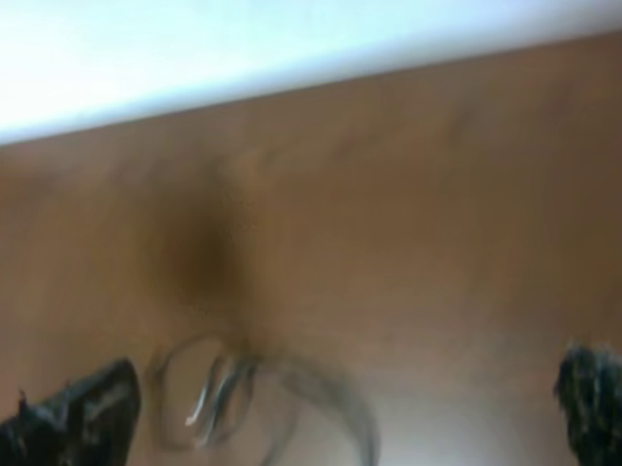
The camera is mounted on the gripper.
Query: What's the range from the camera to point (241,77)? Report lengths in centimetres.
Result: Seen from the camera, point (241,77) lies at a depth of 58.6 centimetres.
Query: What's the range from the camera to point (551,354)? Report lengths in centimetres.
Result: Seen from the camera, point (551,354) lies at a depth of 35.3 centimetres.
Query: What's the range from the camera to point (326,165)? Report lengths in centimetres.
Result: Seen from the camera, point (326,165) lies at a depth of 49.9 centimetres.
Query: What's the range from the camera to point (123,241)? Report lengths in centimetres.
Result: Seen from the camera, point (123,241) lies at a depth of 66.1 centimetres.
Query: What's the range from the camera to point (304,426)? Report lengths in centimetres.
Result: Seen from the camera, point (304,426) lies at a depth of 46.2 centimetres.
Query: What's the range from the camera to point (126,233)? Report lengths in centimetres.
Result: Seen from the camera, point (126,233) lies at a depth of 66.0 centimetres.
